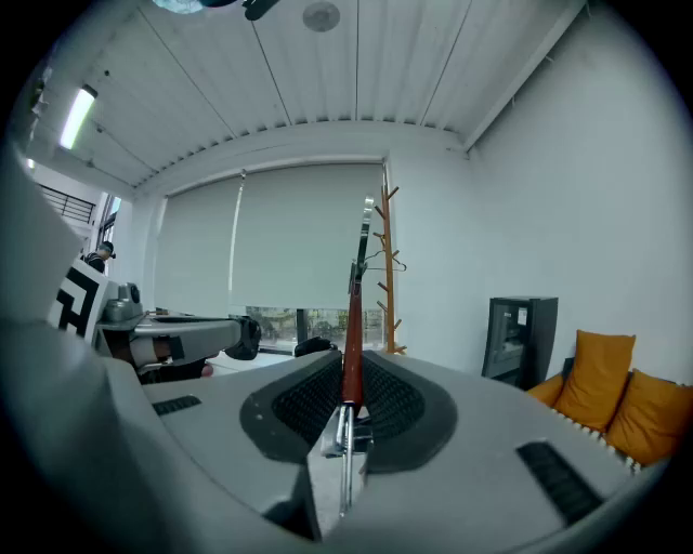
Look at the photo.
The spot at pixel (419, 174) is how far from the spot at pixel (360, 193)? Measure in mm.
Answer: 647 millimetres
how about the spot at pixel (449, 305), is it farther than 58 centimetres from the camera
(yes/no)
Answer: yes
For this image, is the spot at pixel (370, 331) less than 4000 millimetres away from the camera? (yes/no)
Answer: yes
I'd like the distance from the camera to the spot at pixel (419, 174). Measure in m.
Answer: 1.430 metres
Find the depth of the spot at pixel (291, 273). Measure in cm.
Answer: 169.1 centimetres
